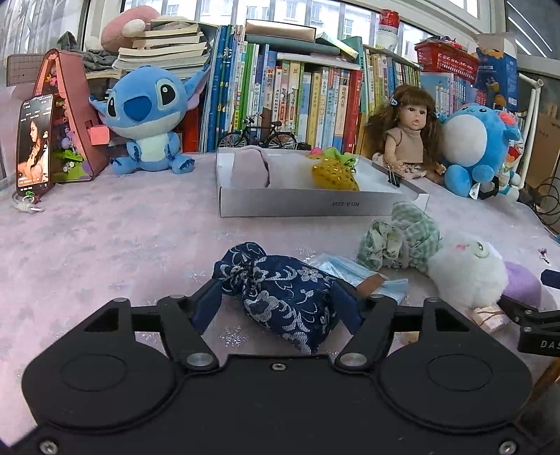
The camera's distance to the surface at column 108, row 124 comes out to 35.7 centimeters.
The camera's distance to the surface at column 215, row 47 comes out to 44.7 centimeters.
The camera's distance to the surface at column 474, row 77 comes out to 57.5 centimeters.
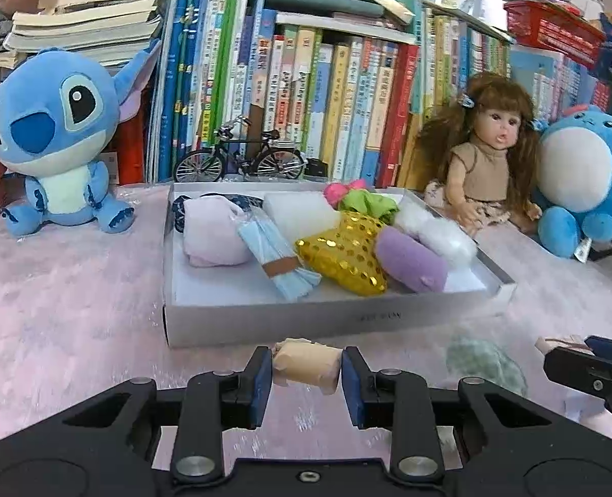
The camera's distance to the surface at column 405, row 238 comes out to 30.9 centimeters.
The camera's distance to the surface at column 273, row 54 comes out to 46.4 centimeters.
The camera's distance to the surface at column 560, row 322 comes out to 33.0 centimeters.
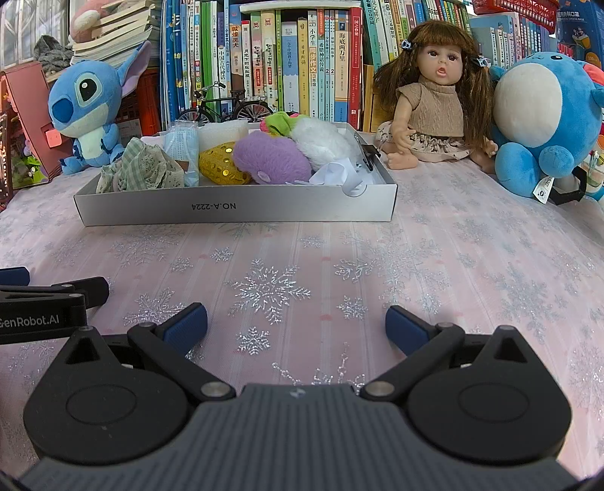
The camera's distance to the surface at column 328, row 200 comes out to 21.7 centimeters.
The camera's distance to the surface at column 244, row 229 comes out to 22.2 centimeters.
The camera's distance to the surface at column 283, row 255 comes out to 19.8 centimeters.
